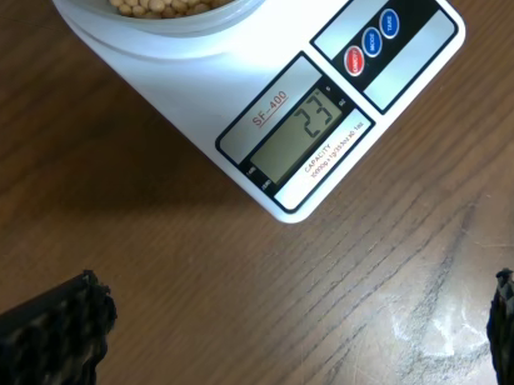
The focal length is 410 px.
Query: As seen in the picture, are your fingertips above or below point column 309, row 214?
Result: Below.
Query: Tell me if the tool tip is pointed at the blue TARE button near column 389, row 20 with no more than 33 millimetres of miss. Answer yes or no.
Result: No.
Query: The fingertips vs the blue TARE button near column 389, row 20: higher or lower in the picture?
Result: Lower.
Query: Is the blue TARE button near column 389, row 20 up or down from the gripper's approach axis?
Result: up
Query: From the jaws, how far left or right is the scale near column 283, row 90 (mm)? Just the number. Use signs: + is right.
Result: -11
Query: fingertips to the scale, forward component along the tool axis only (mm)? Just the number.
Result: 136
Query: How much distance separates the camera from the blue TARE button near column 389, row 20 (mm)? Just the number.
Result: 221
